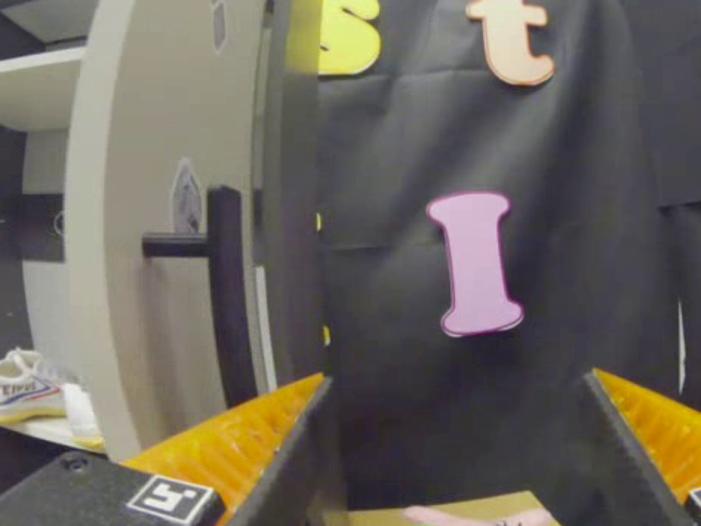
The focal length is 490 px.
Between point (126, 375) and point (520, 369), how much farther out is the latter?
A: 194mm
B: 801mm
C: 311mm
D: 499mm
B
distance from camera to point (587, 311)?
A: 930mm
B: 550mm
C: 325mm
A
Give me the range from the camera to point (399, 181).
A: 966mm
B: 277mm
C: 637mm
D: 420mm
A
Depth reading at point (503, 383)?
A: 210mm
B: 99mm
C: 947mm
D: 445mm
C
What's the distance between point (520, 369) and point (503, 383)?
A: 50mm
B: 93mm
A
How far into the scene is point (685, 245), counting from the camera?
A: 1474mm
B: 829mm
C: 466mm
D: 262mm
B
